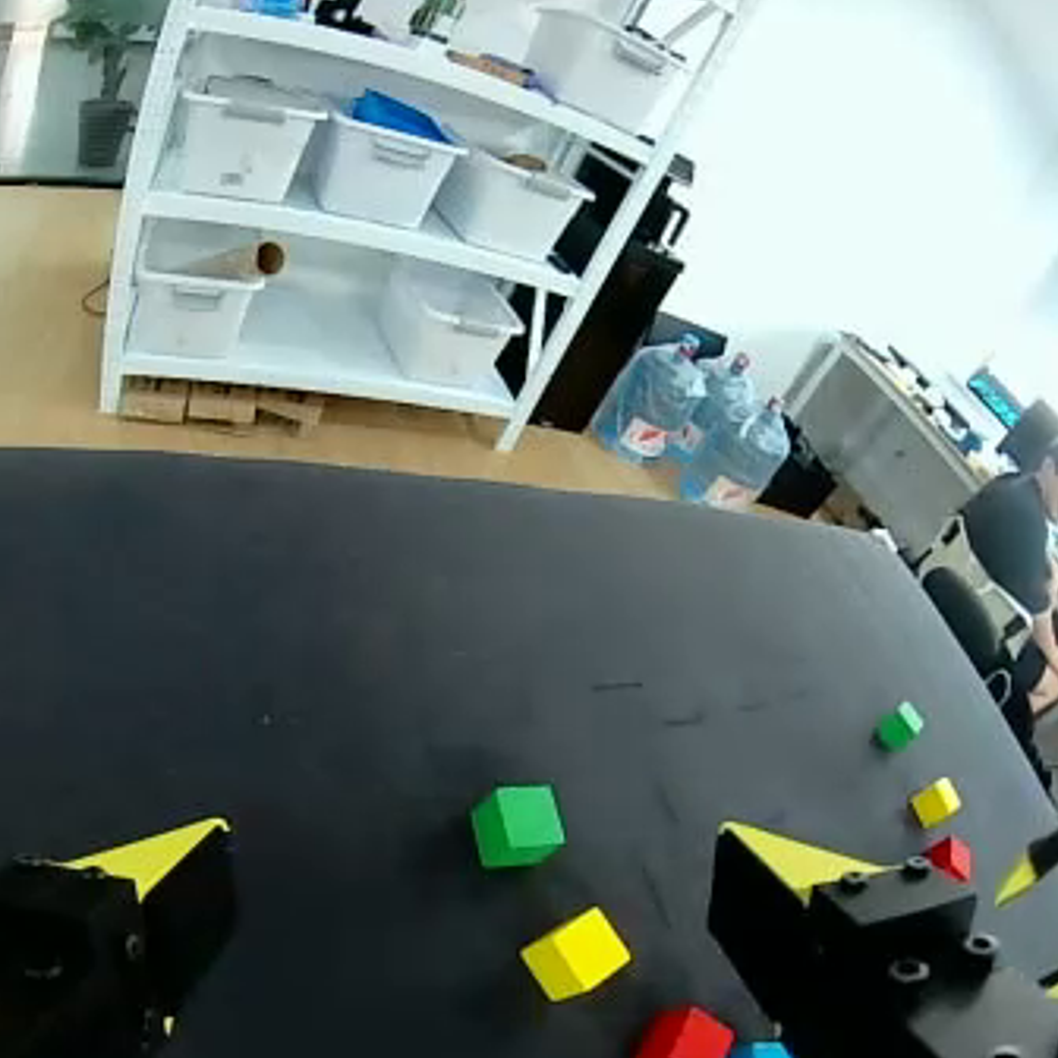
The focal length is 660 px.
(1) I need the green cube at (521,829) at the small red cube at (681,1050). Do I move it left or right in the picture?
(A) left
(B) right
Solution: (B) right
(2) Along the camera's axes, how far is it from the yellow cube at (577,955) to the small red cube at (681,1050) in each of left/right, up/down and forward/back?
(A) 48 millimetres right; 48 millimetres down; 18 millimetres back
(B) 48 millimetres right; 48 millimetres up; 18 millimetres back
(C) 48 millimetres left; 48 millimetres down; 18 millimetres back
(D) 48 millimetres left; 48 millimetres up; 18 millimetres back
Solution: (A) 48 millimetres right; 48 millimetres down; 18 millimetres back
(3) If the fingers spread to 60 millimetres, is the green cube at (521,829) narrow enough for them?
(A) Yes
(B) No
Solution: (A) Yes
